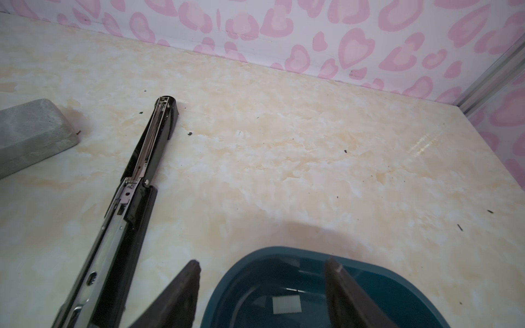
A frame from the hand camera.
Prompt: Should a planner that only sees the right half of the picture be able to grasp the grey speckled block located at (44, 140)?
Response: no

Prompt: In standard image coordinates, is the x value of the grey speckled block located at (44, 140) less than half the image width?
Response: yes

